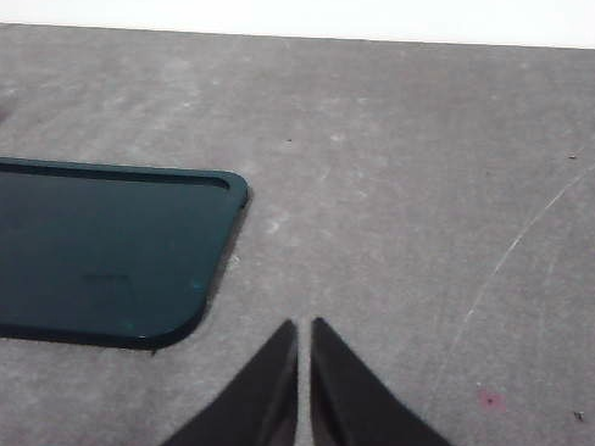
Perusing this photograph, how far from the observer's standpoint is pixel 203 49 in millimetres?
654

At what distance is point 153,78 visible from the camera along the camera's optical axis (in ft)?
1.893

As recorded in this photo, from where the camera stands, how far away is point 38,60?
2.036 feet

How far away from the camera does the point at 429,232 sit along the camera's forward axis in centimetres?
35.2

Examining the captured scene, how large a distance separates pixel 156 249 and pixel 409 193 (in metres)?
0.178

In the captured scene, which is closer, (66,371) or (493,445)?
(493,445)

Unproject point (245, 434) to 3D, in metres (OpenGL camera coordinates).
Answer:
(-0.007, -0.030, -0.078)

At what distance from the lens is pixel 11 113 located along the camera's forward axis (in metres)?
0.503

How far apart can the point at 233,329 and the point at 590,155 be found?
0.324m

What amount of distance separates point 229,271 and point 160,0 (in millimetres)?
500

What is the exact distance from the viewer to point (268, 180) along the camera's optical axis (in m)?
0.405

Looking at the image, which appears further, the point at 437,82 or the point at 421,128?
the point at 437,82

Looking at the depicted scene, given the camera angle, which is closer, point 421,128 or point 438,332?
point 438,332

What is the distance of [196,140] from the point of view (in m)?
0.459

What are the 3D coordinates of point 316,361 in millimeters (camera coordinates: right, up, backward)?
(3, -25, -102)

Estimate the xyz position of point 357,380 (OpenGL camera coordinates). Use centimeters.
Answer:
(1.0, -2.6, -9.2)

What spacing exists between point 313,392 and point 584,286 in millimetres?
254

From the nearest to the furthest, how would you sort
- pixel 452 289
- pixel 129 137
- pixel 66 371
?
pixel 66 371 < pixel 452 289 < pixel 129 137

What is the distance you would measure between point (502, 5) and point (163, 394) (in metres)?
0.583

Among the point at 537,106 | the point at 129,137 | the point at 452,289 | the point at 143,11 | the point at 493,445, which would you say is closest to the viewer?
the point at 493,445

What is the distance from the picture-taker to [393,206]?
0.377m

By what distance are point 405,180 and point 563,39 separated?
0.380 metres

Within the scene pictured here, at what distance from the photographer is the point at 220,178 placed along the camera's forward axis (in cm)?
39.4
